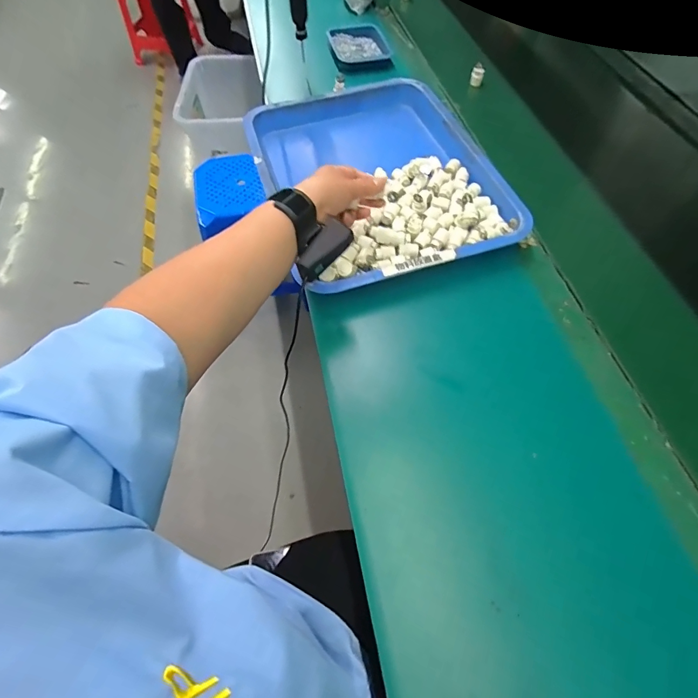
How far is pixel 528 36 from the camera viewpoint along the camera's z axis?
3.644ft

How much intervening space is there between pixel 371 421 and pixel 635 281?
496mm

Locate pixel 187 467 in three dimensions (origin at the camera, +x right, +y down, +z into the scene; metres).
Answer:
(-0.484, 0.357, 1.166)

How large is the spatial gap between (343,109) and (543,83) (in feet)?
2.587

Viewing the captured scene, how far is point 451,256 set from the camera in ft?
1.674

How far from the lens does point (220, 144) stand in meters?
1.376

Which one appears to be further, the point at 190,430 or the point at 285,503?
the point at 190,430

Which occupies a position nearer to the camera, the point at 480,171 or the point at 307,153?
the point at 480,171

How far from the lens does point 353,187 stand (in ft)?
1.491

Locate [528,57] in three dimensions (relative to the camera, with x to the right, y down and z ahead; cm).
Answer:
(51.2, -83.0, 110.8)

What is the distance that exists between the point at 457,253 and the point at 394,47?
61.2 cm

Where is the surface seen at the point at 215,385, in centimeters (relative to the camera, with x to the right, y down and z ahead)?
(-42.9, 11.7, 124.9)

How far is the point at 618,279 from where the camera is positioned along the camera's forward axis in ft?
2.169

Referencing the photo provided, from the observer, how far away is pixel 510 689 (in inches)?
14.13

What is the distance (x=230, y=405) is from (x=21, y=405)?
3.481 ft

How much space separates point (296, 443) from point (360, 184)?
813 millimetres

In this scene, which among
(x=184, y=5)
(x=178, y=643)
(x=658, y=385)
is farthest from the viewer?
(x=184, y=5)

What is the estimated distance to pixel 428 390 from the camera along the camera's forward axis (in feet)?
1.718

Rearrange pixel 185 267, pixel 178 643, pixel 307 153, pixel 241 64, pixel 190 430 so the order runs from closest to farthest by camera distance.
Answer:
pixel 178 643 → pixel 185 267 → pixel 307 153 → pixel 190 430 → pixel 241 64

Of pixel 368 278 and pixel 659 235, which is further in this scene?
pixel 659 235

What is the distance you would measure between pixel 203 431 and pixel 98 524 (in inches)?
43.45

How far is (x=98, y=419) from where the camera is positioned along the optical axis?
21.9 centimetres

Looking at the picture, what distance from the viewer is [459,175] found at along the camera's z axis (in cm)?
61.3
